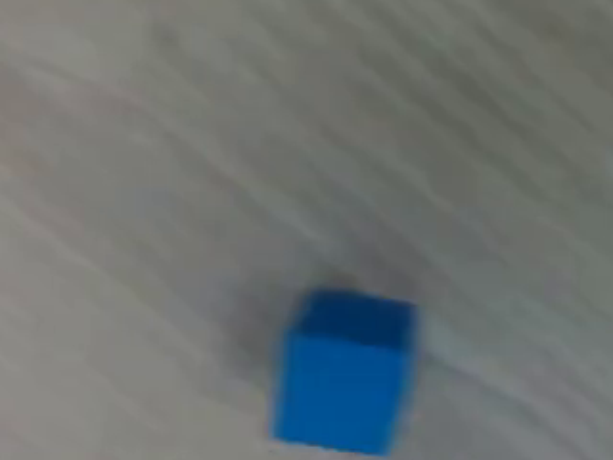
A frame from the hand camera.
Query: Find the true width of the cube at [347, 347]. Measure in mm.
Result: 27 millimeters
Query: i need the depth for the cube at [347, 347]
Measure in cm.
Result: 24.8 centimeters
